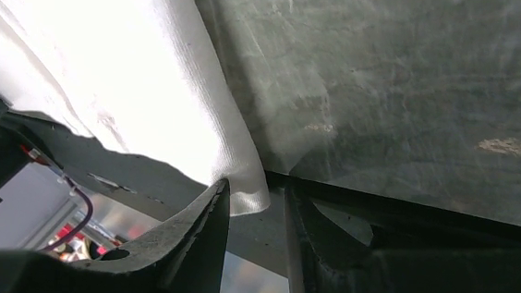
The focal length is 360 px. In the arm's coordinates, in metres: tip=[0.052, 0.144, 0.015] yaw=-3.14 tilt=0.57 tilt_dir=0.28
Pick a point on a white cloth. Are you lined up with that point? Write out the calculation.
White cloth: at (86, 32)
Spot straight below the gripper: (256, 186)
Offset right in the picture ≈ -0.079 m
Offset up in the picture ≈ 0.041 m
Picture right, in the arm's axes = (cos(yaw), sin(yaw)) = (cos(-3.14), sin(-3.14)) = (-1.000, -0.002)
Picture up, in the arm's axes = (-sin(yaw), cos(yaw)) = (0.002, -1.000)
Move = offset right × picture right + offset up × picture up = -0.079 × (-1.000, -0.002) + 0.041 × (0.002, -1.000) = (0.079, -0.041) m
Goal = tip + move = (0.052, 0.144) + (0.079, -0.041) = (0.131, 0.103) m
Distance to move = √(0.079² + (-0.041)²) = 0.089 m
Lined up (within 0.02 m)? 0.089 ≥ 0.02, so no
